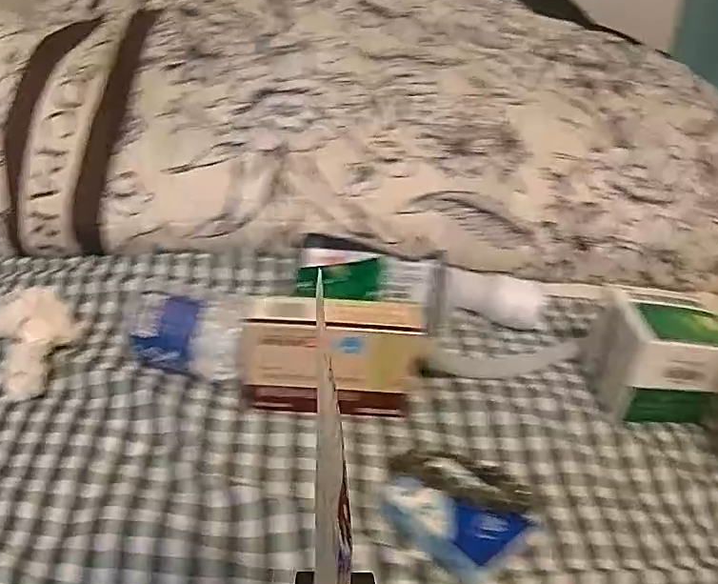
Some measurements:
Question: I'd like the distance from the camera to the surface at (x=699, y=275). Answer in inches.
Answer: roughly 23.3 in

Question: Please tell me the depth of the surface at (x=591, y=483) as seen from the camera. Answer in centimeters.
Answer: roughly 33.7 cm

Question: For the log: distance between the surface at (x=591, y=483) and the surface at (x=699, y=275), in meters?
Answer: roughly 0.378 m

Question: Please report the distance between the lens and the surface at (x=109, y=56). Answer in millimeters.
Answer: roughly 536 mm

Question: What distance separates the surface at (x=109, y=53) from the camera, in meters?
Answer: roughly 0.537 m

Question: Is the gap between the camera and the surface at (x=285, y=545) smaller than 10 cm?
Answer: nope

